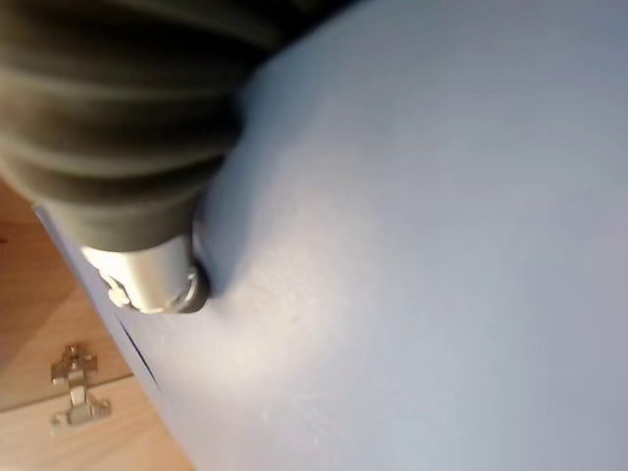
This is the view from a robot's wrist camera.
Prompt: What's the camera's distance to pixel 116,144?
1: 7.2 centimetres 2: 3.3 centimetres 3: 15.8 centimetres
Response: 1

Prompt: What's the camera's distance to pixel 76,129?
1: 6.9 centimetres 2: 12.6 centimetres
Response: 1

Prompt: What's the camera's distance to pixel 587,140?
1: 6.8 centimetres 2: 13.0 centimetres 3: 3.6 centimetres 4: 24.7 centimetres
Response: 1

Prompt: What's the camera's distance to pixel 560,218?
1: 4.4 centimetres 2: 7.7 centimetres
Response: 2

